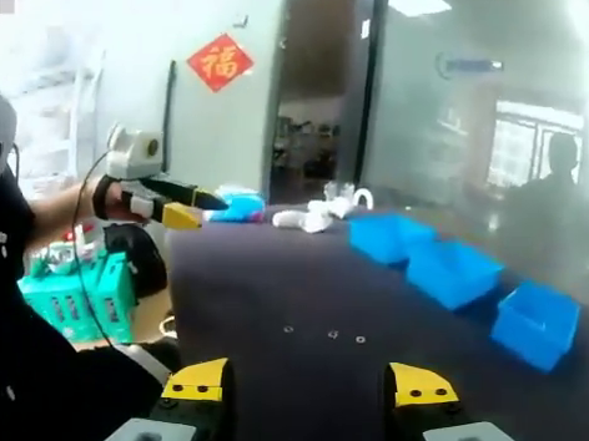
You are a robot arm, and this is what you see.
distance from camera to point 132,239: 143.0 centimetres
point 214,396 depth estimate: 7.2 centimetres
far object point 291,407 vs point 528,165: point 528,165
